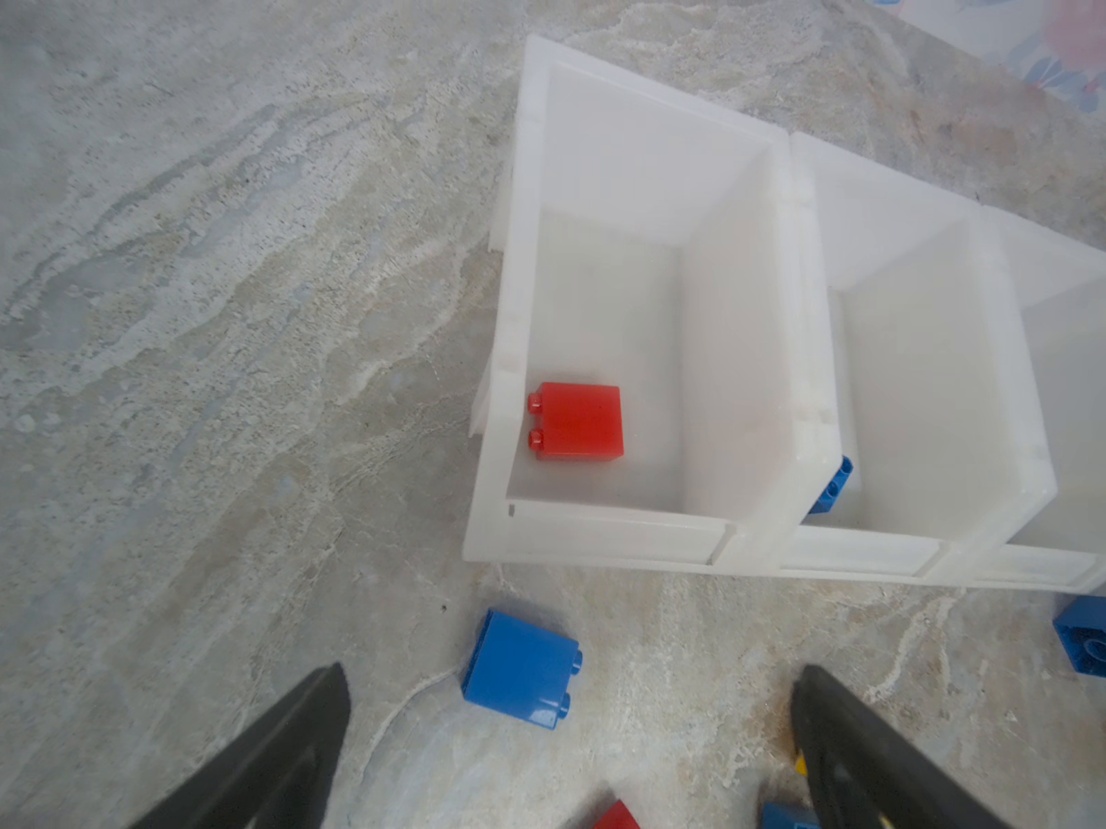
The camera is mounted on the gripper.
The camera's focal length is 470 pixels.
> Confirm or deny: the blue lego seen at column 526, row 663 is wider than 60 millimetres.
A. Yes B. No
B. No
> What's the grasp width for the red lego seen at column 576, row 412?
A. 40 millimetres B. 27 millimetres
A. 40 millimetres
